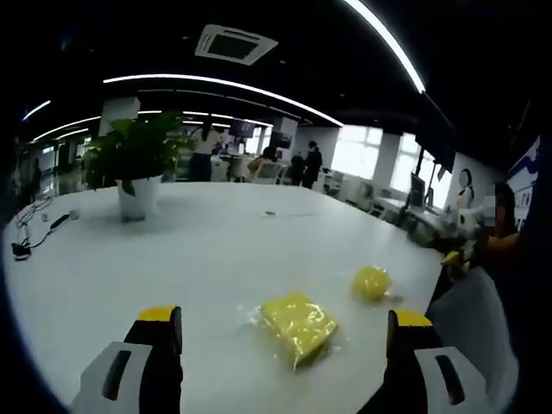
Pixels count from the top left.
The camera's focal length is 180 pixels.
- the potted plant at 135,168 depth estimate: 34 centimeters.
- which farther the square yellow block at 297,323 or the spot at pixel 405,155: The spot at pixel 405,155.
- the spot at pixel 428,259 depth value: 56 centimeters.
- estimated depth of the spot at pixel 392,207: 194 centimeters.
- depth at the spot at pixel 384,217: 210 centimeters.
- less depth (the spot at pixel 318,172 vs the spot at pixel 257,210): The spot at pixel 257,210.
